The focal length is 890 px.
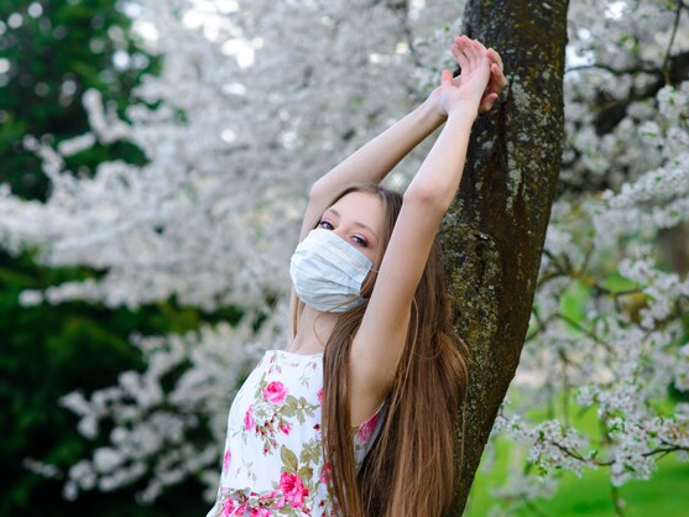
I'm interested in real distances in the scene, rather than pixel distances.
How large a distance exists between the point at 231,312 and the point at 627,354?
5.00m

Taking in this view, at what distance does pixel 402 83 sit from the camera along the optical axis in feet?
14.7

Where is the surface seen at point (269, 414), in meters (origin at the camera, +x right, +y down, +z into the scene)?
(-0.16, 0.34, 1.90)

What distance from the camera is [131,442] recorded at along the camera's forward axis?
22.2 feet

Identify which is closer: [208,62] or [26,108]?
[208,62]

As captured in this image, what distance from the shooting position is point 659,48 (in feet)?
13.7

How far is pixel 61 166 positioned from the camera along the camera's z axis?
8.07 metres

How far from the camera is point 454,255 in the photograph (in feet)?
6.42

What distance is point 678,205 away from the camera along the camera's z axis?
11.7 feet

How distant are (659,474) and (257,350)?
506 centimetres

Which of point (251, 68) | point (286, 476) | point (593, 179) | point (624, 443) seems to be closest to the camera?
point (286, 476)

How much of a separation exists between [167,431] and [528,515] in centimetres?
339

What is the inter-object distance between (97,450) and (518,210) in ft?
18.9

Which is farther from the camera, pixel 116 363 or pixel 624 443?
pixel 116 363

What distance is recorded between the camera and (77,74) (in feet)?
28.5

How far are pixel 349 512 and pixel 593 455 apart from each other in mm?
819

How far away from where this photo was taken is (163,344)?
711 centimetres

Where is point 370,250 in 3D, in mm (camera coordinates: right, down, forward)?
(58, -18, 1976)

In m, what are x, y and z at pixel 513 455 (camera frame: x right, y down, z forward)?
(1.93, 2.24, 10.06)

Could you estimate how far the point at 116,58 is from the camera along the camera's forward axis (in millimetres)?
8845

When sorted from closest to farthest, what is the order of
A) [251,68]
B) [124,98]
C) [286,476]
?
[286,476]
[251,68]
[124,98]

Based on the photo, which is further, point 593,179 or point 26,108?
point 26,108

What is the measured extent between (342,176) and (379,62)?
248 centimetres
